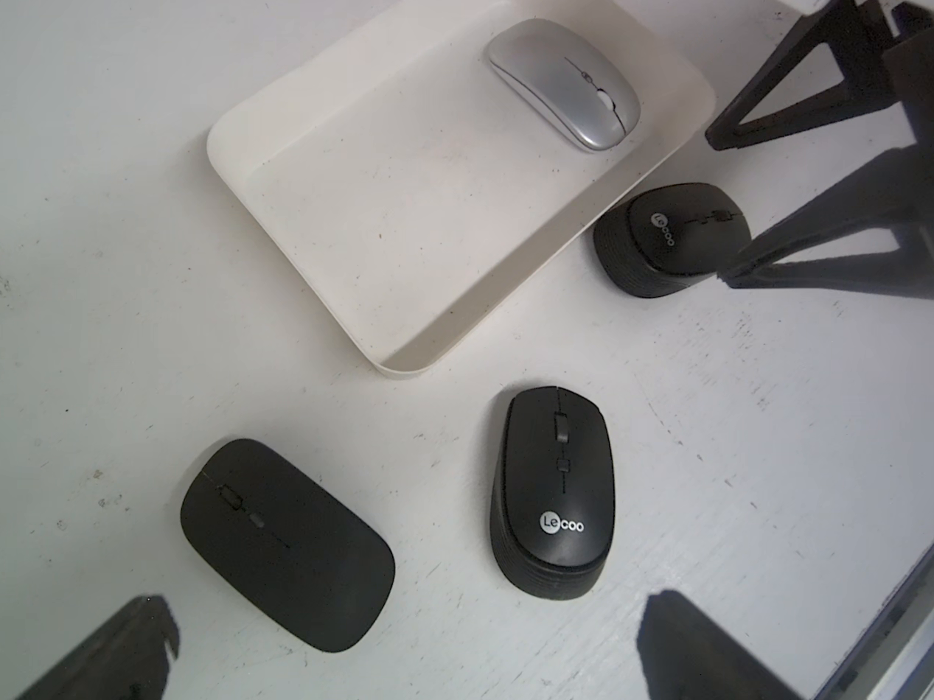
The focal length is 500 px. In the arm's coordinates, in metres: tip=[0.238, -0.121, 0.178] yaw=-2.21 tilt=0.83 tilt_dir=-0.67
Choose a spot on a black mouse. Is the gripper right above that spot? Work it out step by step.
Black mouse: pixel (553, 487)
Going straight down, the gripper lands at: (402, 564)
Gap right in the picture ≈ 0.073 m
Gap up in the picture ≈ 0.033 m
Picture right, in the arm's axes = (cos(yaw), sin(yaw)) = (cos(-2.21), sin(-2.21)) = (-0.597, -0.803)
Picture up, in the arm's axes = (-sin(yaw), cos(yaw)) = (0.803, -0.597)
Move = gap right × picture right + gap up × picture up = 0.073 × (-0.597, -0.803) + 0.033 × (0.803, -0.597) = (-0.017, -0.078) m
New position = tip + move = (0.238, -0.121) + (-0.017, -0.078) = (0.221, -0.199) m
Distance to move = √((-0.017)² + (-0.078)²) = 0.080 m
Lined up (within 0.02 m)? 0.080 ≥ 0.02, so no
